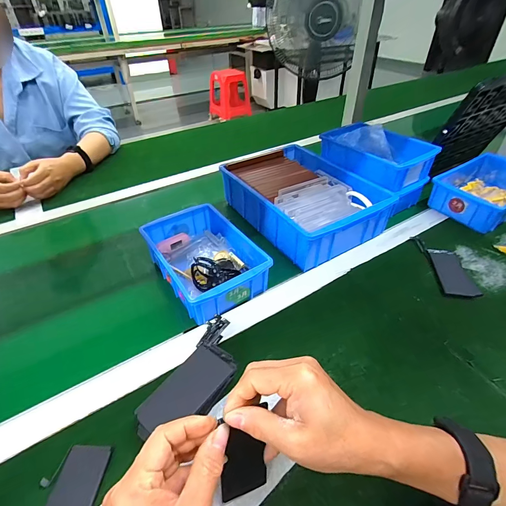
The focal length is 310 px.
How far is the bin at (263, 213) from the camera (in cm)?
62.5
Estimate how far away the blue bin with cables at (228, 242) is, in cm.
50.4
